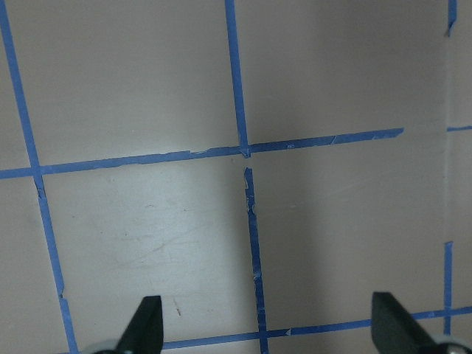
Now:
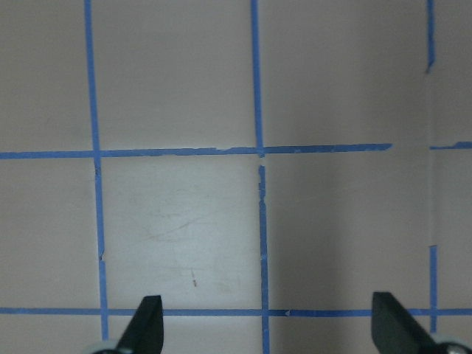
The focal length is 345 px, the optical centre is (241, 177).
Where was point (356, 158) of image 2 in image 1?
[360, 150]
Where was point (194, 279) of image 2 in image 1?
[177, 307]
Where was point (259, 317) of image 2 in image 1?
[257, 340]
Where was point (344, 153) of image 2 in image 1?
[345, 146]
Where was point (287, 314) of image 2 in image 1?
[288, 333]
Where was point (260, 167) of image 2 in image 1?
[246, 170]
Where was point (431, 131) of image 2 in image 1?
[447, 111]
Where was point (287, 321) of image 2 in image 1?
[289, 342]
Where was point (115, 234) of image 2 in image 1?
[74, 265]
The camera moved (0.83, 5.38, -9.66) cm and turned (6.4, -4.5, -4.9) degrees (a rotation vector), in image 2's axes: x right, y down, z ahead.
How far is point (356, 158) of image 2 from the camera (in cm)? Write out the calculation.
Match in image 1: (360, 150)
Lens distortion: small
Corrected for the turn = (360, 150) rotated by (-6.4, 4.5, 4.9) degrees = (391, 200)
Parallax in y = 200 − 158 = 42 px
Pixels from centre = 200 − 177 = 23 px
Depth = (focal length × move down − pixels from centre × move ahead) ÷ parallax = (345 × 5.38 − 23 × (-9.66)) ÷ 42 = (1856.1 − (-222.18)) ÷ 42 = 2078.28 ÷ 42 = 49.5 cm
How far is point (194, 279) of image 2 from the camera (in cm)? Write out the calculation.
Match in image 1: (177, 307)
Lens distortion: small
Corrected for the turn = (177, 307) rotated by (-6.4, 4.5, 4.9) degrees = (189, 346)
Parallax in y = 346 − 279 = 67 px
Pixels from centre = 346 − 177 = 169 px
Depth = (focal length × move down − pixels from centre × move ahead) ÷ parallax = (345 × 5.38 − 169 × (-9.66)) ÷ 67 = (1856.1 − (-1632.54)) ÷ 67 = 3488.64 ÷ 67 = 52.1 cm
